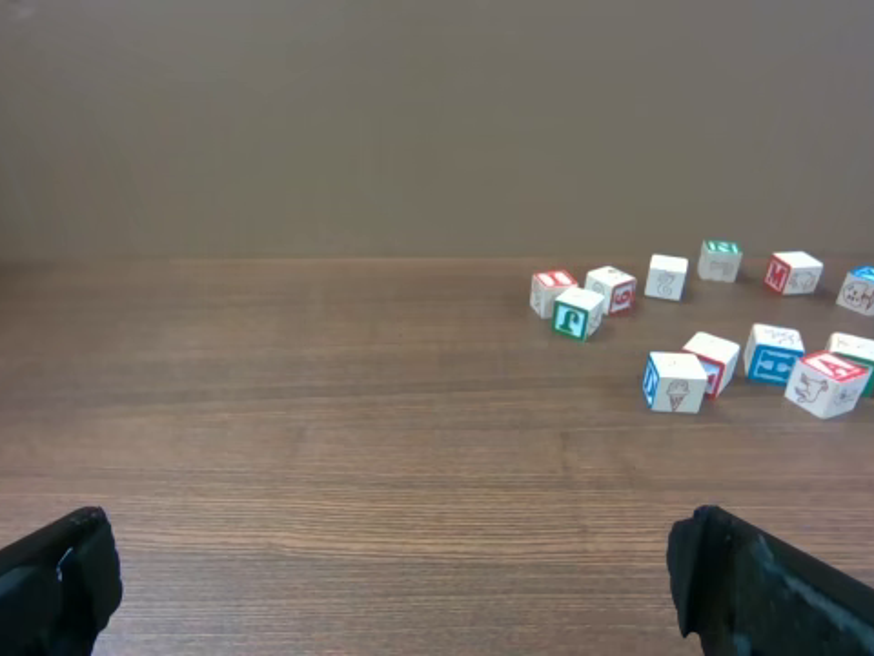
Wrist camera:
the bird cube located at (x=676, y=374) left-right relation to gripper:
right
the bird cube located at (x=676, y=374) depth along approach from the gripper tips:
26 cm
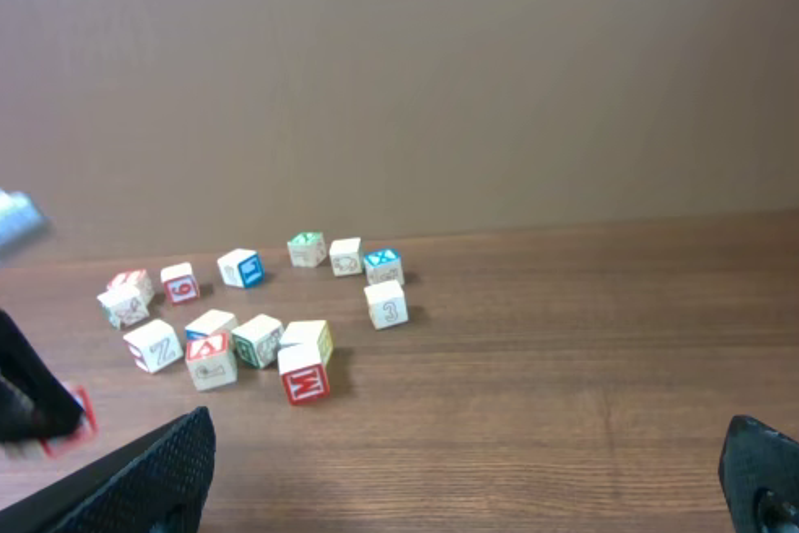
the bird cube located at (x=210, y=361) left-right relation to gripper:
left
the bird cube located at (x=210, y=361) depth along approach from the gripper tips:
26 cm
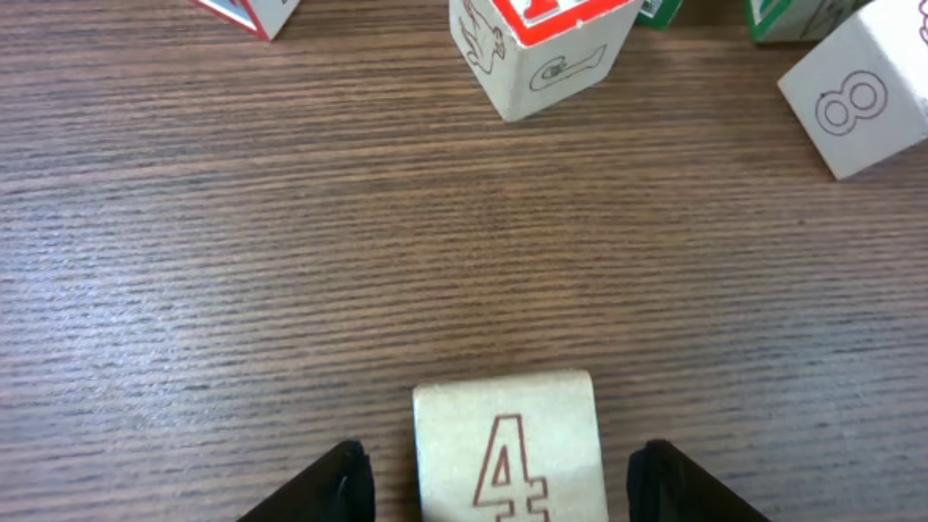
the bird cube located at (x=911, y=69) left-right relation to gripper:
right
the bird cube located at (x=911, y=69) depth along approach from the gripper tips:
4 cm
